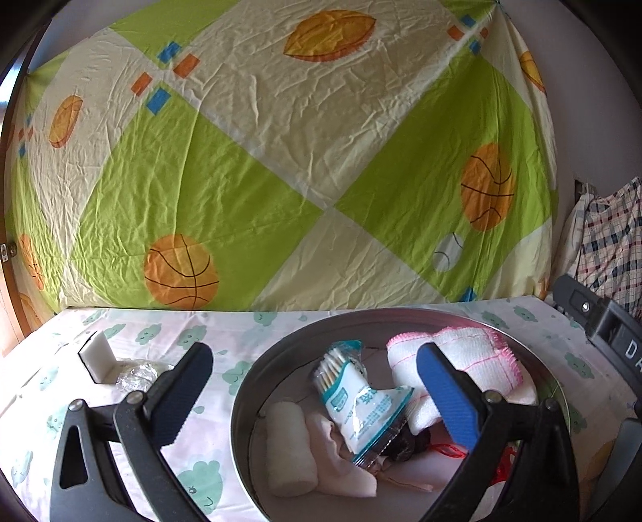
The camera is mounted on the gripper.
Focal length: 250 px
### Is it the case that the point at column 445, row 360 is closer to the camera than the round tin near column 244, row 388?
Yes.

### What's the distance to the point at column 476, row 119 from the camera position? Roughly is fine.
~0.29 metres.

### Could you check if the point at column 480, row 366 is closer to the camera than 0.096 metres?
No.

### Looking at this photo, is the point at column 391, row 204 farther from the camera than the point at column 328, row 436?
Yes.

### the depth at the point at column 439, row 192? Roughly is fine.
~0.35 metres.

